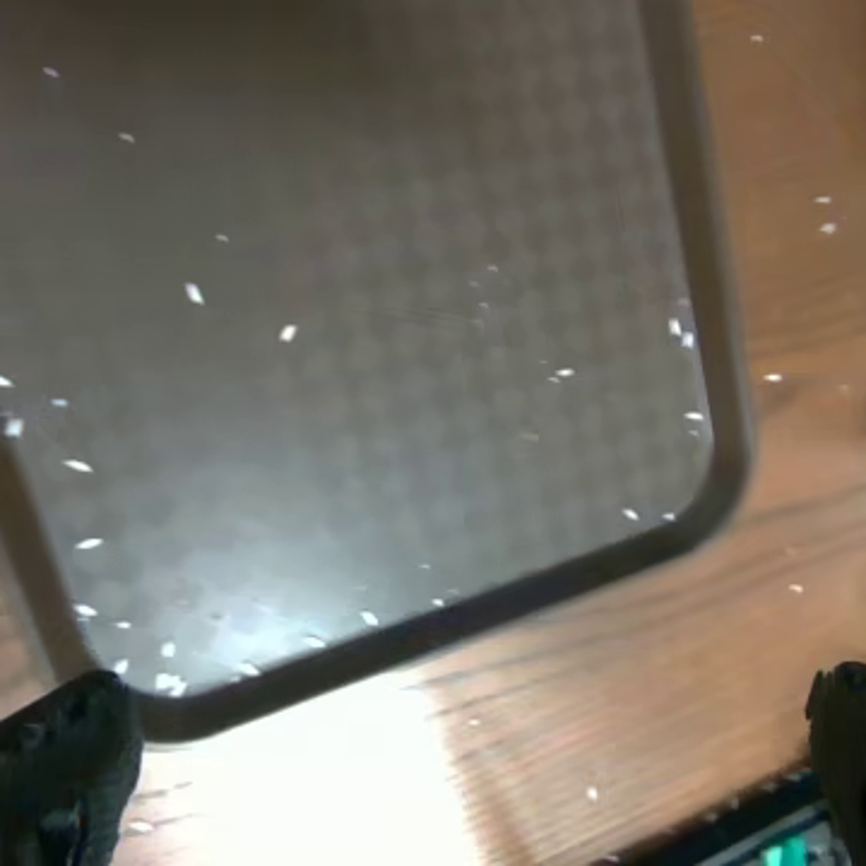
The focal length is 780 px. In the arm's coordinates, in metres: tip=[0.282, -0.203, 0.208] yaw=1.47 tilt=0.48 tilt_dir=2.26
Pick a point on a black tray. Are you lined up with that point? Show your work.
Black tray: at (304, 239)
Going straight down, the gripper lands at: (271, 456)
Error right in the image: about 0.013 m
Error up in the image: about 0.081 m
Image right, in the arm's axes = (cos(yaw), sin(yaw)) = (cos(1.47), sin(1.47)) = (0.101, 0.995)
Image up, in the arm's axes = (-sin(yaw), cos(yaw)) = (-0.995, 0.101)
Move = error right * image right + error up * image up = 0.013 * (0.101, 0.995) + 0.081 * (-0.995, 0.101) = (-0.079, 0.021) m
New position = tip + move = (0.282, -0.203) + (-0.079, 0.021) = (0.203, -0.182) m
Distance to move = sqrt((-0.079)^2 + 0.021^2) = 0.082 m
Lined up (within 0.02 m)? 0.082 >= 0.02, so no
